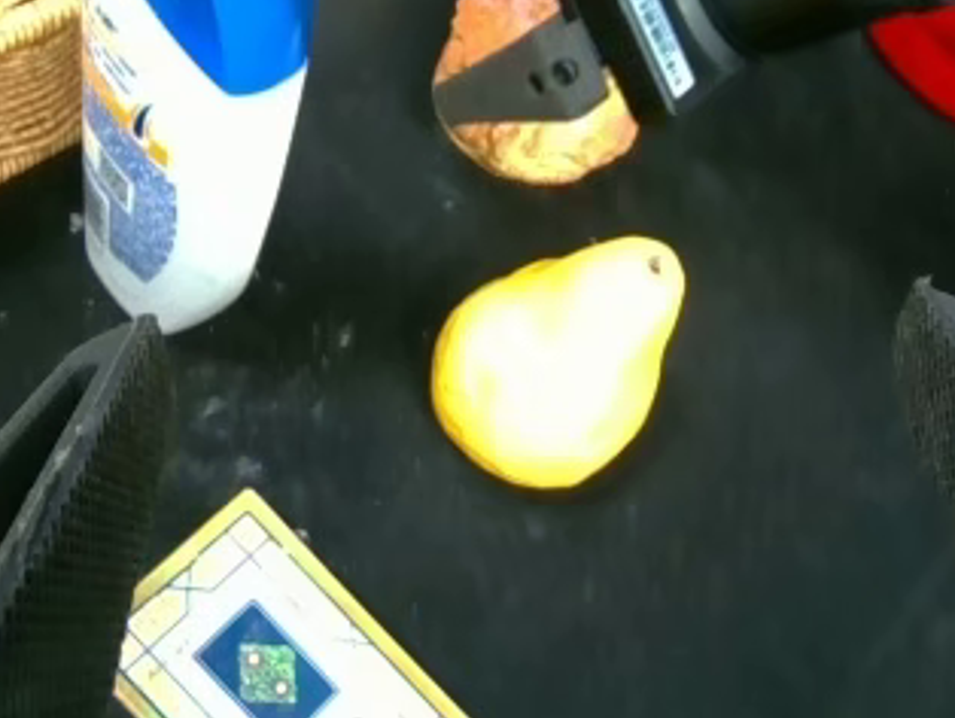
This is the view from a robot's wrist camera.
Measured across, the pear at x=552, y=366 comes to 0.06 m.
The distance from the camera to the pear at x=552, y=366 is 0.28 m.
